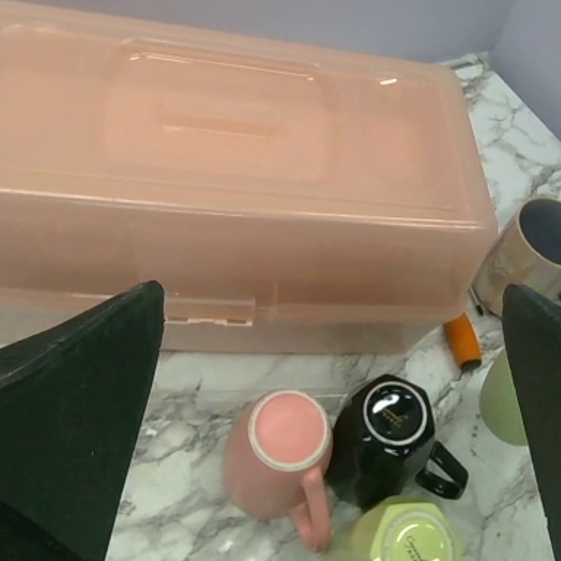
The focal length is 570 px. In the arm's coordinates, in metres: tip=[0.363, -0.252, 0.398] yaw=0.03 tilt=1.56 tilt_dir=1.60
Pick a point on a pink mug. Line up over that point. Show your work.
Pink mug: pixel (276, 455)
Spot straight below the gripper: (232, 553)
Offset right in the image ≈ 0.016 m
Offset up in the image ≈ 0.044 m
Image right, in the arm's axes = (cos(yaw), sin(yaw)) = (cos(0.03), sin(0.03)) = (1.000, 0.030)
Image up, in the arm's axes = (-sin(yaw), cos(yaw)) = (-0.030, 1.000)
Move = offset right × image right + offset up × image up = 0.016 × (1.000, 0.030) + 0.044 × (-0.030, 1.000) = (0.015, 0.044) m
New position = tip + move = (0.363, -0.252) + (0.015, 0.044) = (0.378, -0.208) m
Length of the move = √(0.015² + 0.044²) = 0.046 m
Lined up to begin with (within 0.02 m)? 0.046 ≥ 0.02, so no
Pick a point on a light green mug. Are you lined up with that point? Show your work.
Light green mug: pixel (403, 532)
Spot straight below the gripper: (232, 553)
Offset right in the image ≈ 0.102 m
Offset up in the image ≈ -0.001 m
Image right, in the arm's axes = (cos(yaw), sin(yaw)) = (cos(0.03), sin(0.03)) = (1.000, 0.030)
Image up, in the arm's axes = (-sin(yaw), cos(yaw)) = (-0.030, 1.000)
Move = offset right × image right + offset up × image up = 0.102 × (1.000, 0.030) + (-0.001) × (-0.030, 1.000) = (0.102, 0.002) m
New position = tip + move = (0.363, -0.252) + (0.102, 0.002) = (0.465, -0.250) m
Length of the move = √(0.102² + 0.002²) = 0.102 m
Lined up (within 0.02 m)? 0.102 ≥ 0.02, so no
